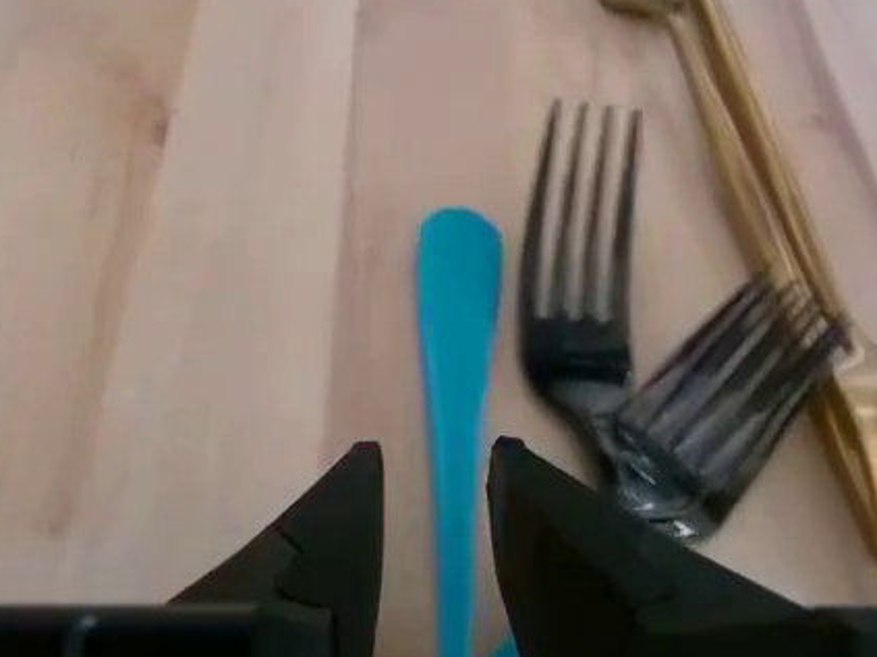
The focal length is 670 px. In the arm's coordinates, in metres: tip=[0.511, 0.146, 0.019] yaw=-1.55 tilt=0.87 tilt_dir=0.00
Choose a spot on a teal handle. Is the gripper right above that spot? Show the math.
Teal handle: pixel (455, 421)
Where the gripper would land: (432, 502)
Error right in the image ≈ 0.005 m
Error up in the image ≈ 0.016 m
Image right, in the arm's axes = (cos(yaw), sin(yaw)) = (cos(-1.55), sin(-1.55)) = (0.021, -1.000)
Image up, in the arm's axes = (-sin(yaw), cos(yaw)) = (1.000, 0.021)
Move = error right * image right + error up * image up = 0.005 * (0.021, -1.000) + 0.016 * (1.000, 0.021) = (0.016, -0.005) m
Target = tip + move = (0.511, 0.146) + (0.016, -0.005) = (0.527, 0.141) m
Distance to move = sqrt(0.016^2 + (-0.005)^2) = 0.017 m
Lined up (within 0.02 m)? 0.017 < 0.02, so yes
